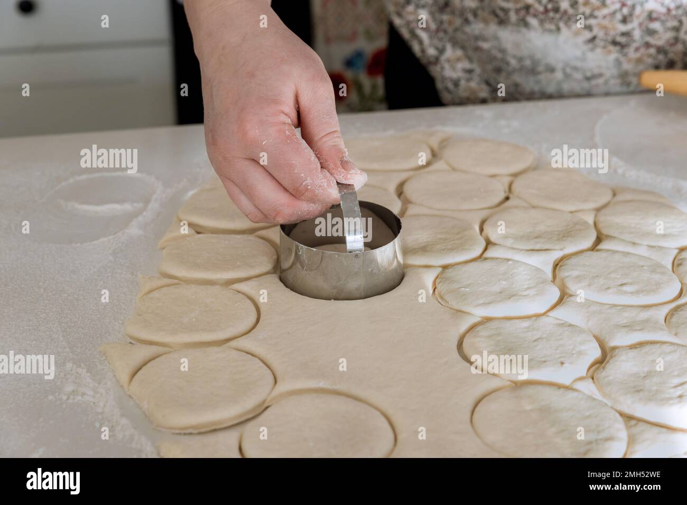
how about the metal dough cutter at [343, 251], is it farther than 40 centimeters from the camera
Options: No | Yes
Yes
Camera-to-point at [413, 413] range?
Options: 60.7 centimeters | 36.2 centimeters
60.7 centimeters
Given the point at [504, 188] and the cut dough round at [549, 424], return the one farther from the camera.
Options: the cut dough round at [549, 424] | the point at [504, 188]
the point at [504, 188]
